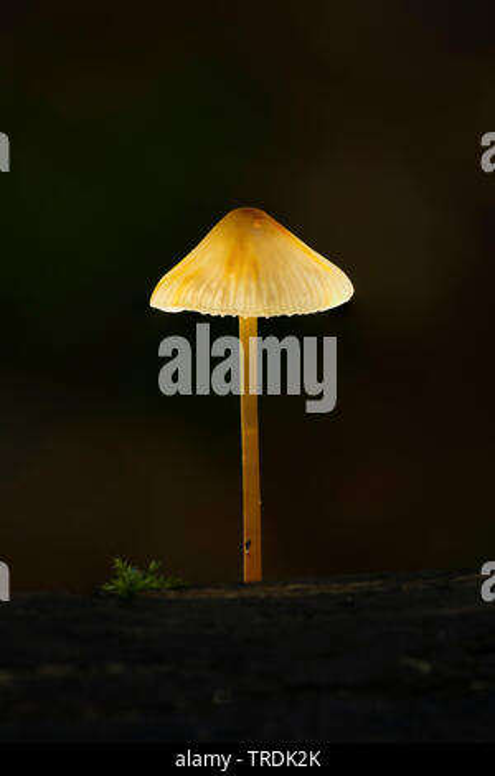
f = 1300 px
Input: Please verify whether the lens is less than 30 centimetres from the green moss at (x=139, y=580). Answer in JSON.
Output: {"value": true}
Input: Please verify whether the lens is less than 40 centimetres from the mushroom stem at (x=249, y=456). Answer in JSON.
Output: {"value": true}
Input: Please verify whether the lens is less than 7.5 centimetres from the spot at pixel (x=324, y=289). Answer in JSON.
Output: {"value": false}
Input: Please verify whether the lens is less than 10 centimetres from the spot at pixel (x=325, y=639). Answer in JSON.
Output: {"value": false}
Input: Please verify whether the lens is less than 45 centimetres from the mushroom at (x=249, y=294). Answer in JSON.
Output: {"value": true}
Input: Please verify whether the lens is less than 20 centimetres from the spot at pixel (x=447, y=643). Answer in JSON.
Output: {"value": true}
